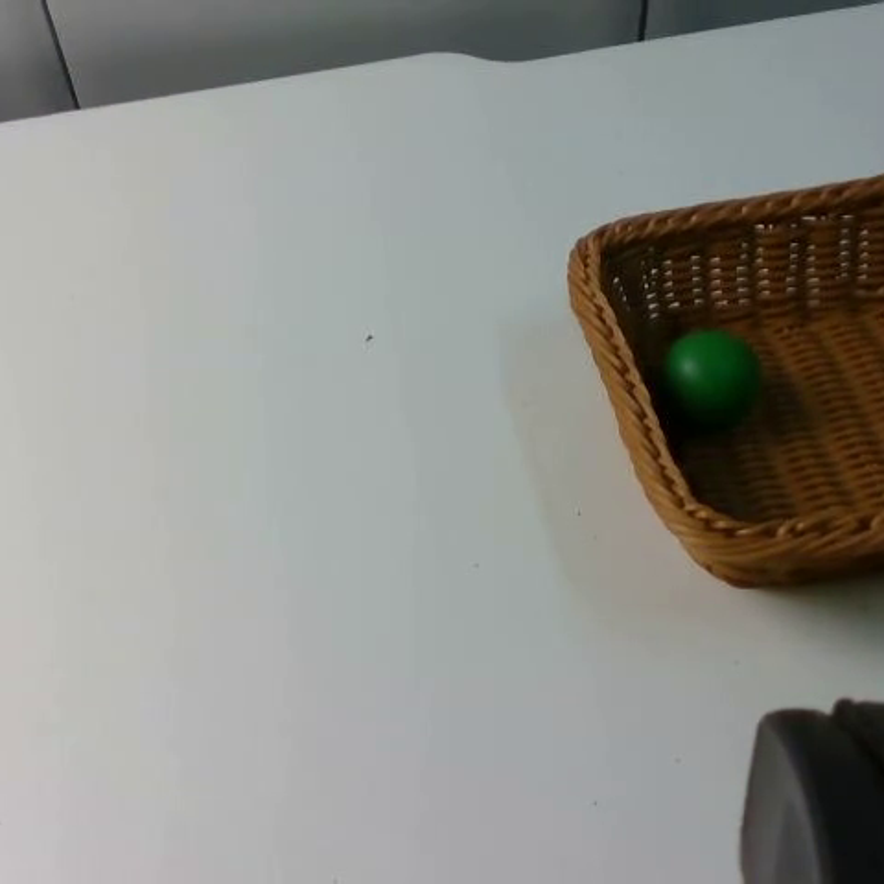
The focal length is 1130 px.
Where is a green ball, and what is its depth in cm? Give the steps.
Location: (713, 369)
Endpoints: (712, 330), (712, 428)
Span in pixels = 428 - 330 = 98 px
True span: about 4.3 cm
Distance from the camera = focal length * true span / span in pixels = 1130 * 4.3 / 98 = 49.6 cm
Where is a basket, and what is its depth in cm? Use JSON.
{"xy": [857, 284], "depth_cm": 55.0}
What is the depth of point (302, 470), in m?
0.53
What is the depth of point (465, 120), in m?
0.71
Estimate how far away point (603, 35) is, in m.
0.81
